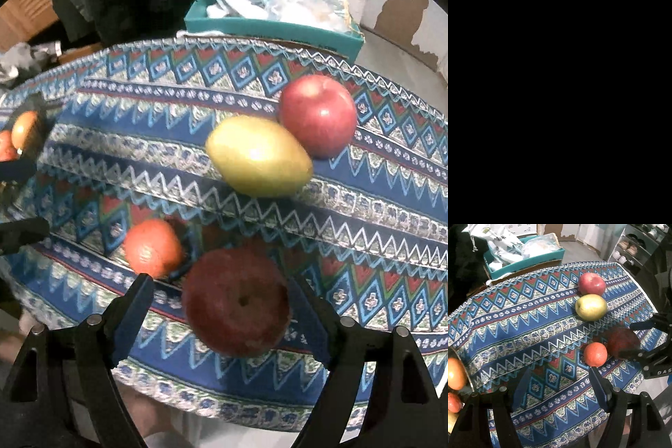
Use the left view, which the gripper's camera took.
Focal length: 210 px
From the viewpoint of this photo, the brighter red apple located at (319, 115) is 13.1cm away.
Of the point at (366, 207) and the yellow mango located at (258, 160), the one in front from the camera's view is the yellow mango located at (258, 160).
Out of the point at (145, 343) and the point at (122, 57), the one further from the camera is the point at (122, 57).
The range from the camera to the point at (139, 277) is 10.4cm.
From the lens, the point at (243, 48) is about 18.6cm away.
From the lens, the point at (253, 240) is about 17.7cm away.
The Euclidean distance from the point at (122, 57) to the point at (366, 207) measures 35.8cm.
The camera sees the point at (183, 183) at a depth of 19.0cm.
